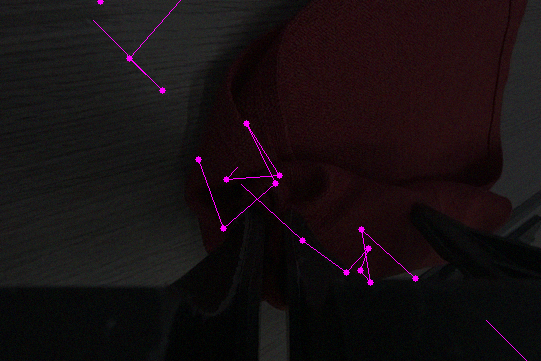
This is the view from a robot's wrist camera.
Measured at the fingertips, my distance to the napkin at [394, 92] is 87mm.
